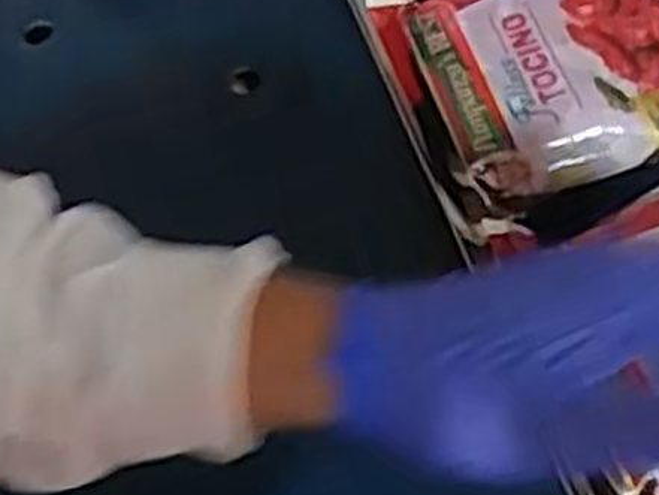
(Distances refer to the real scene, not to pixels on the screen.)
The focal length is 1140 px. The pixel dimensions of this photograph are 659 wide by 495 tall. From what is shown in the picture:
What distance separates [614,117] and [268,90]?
0.612 feet

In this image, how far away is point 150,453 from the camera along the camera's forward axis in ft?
1.17

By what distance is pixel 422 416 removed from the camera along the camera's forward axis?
317 millimetres

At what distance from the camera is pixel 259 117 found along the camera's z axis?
606 millimetres

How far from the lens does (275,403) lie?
331 mm

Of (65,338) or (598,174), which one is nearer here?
(65,338)

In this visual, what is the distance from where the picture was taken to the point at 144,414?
334mm

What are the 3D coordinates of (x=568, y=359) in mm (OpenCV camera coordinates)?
(62, 29, 311)

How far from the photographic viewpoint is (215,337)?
0.33 metres

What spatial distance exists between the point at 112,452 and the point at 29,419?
0.111 ft

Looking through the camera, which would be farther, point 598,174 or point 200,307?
point 598,174

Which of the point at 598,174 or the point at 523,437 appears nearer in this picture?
the point at 523,437

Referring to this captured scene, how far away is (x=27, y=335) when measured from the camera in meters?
0.32

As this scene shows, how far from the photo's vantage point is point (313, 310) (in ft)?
1.09

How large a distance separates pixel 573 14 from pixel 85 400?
0.31 m

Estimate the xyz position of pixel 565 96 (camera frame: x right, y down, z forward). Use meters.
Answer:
(0.101, -0.066, 0.506)

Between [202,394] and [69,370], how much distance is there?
39 millimetres

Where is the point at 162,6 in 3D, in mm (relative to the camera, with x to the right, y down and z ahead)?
(-112, -161, 747)

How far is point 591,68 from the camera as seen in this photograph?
0.52 m

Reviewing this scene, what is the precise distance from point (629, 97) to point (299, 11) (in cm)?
25.9

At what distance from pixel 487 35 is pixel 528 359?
260 mm
